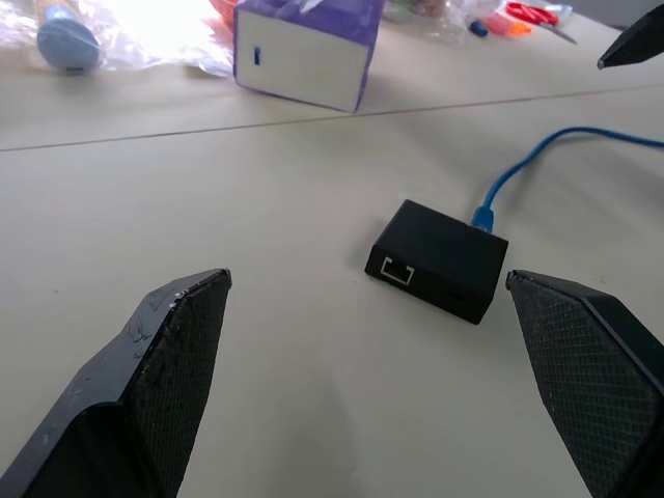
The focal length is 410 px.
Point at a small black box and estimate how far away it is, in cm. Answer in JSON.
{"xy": [430, 254], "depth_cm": 18.0}
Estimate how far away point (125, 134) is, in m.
0.222
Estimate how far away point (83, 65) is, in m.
0.255
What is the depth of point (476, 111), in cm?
34.3
